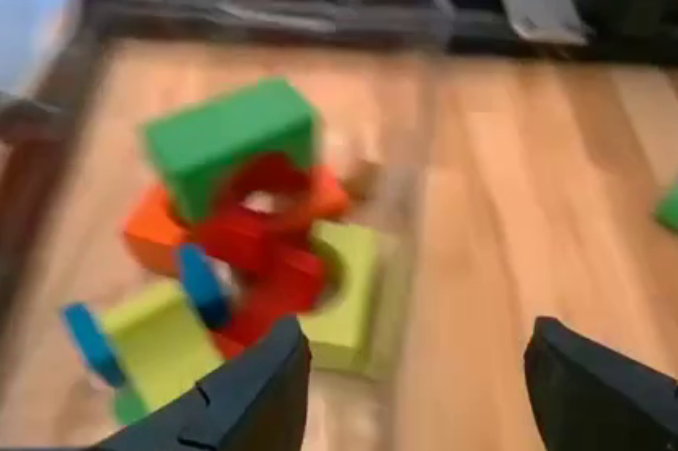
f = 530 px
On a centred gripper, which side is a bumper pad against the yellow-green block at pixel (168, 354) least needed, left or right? right
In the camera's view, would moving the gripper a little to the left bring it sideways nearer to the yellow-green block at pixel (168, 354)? yes
